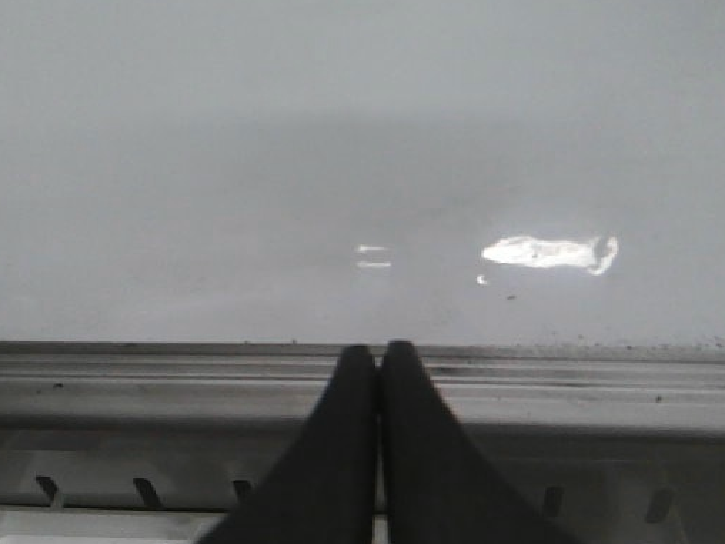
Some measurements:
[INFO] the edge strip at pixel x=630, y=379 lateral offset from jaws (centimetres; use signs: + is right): 5.9
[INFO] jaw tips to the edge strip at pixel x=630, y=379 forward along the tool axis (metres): 0.040
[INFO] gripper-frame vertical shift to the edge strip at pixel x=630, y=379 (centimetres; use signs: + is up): -2.5
